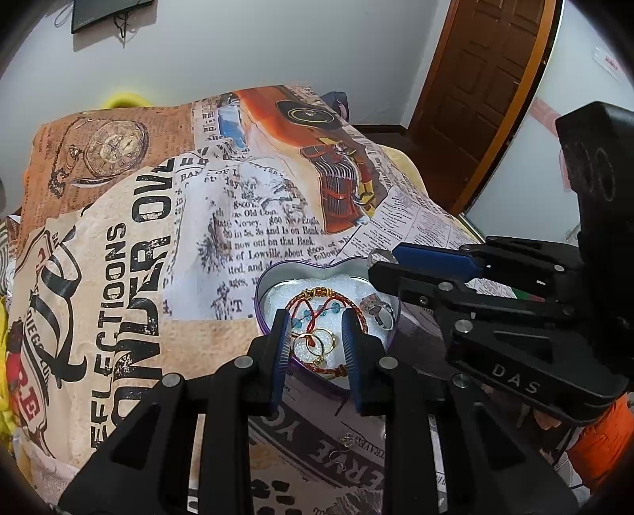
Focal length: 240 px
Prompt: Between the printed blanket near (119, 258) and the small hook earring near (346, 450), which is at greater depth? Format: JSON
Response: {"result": "printed blanket"}

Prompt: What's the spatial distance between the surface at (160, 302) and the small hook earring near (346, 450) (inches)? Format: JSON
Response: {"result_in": 6.2}

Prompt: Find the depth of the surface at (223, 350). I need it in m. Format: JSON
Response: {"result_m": 0.150}

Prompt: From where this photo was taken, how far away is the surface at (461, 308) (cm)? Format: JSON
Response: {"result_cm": 8.4}

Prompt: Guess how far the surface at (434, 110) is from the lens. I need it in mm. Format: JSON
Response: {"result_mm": 1514}

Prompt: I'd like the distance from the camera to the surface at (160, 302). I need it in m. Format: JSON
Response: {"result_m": 0.138}

